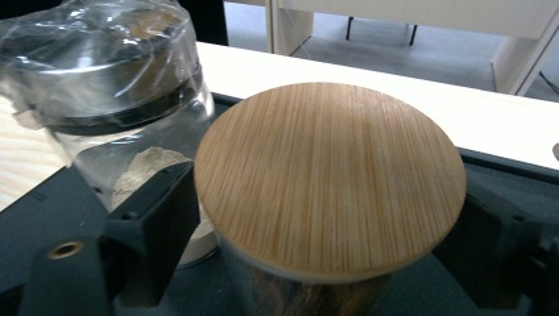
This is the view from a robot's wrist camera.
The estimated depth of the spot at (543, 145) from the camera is 22.3 cm.
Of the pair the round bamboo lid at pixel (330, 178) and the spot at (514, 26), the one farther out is the spot at (514, 26).
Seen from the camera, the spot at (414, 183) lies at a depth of 5.9 cm.
